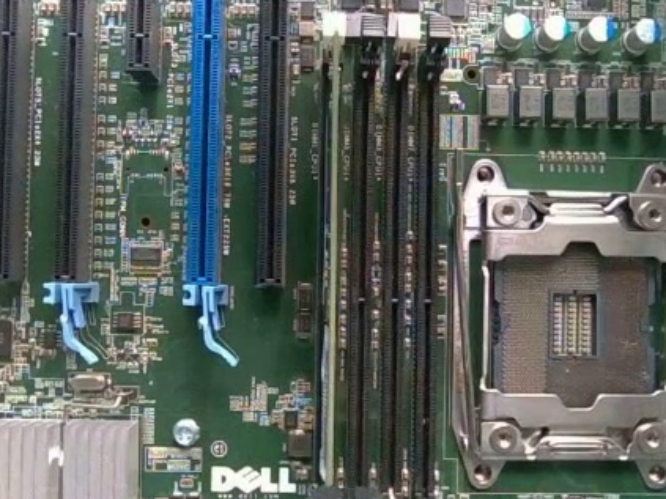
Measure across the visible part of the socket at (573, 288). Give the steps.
True size ≈ 8.4 cm
Endpoints: (573, 192), (573, 460)
Apparent size = 460 − 192 = 268 px
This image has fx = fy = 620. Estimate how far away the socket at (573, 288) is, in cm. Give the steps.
Distance = focal length × true size ÷ apparent size = 620 × 8.4 ÷ 268 = 19.4 cm
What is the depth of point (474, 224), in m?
0.20
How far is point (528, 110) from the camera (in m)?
0.19
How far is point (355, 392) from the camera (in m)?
0.19
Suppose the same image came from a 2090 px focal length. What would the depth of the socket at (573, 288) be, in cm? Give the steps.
Distance = focal length × true size ÷ apparent size = 2090 × 8.4 ÷ 268 = 65.5 cm
